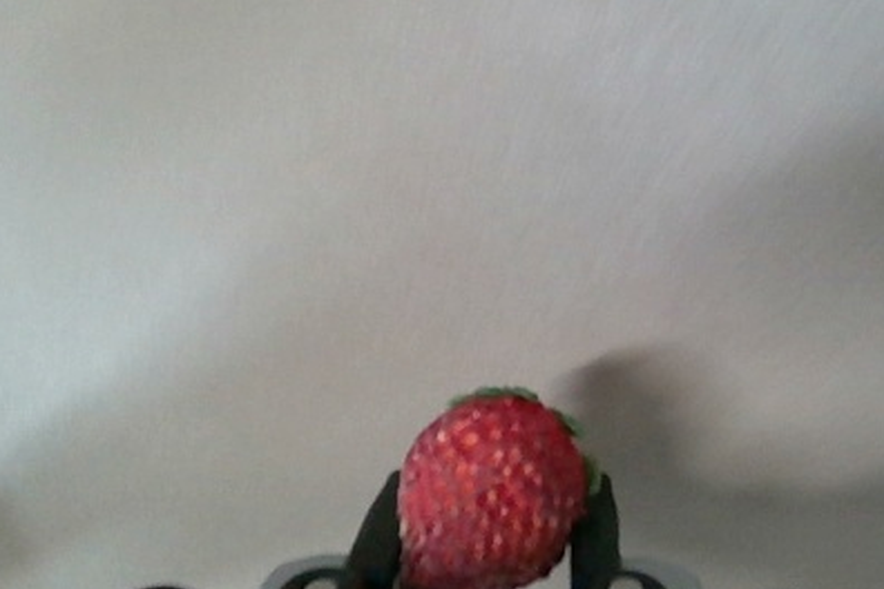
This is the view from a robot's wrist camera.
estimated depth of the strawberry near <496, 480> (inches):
5.0
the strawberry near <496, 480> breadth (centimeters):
3.0
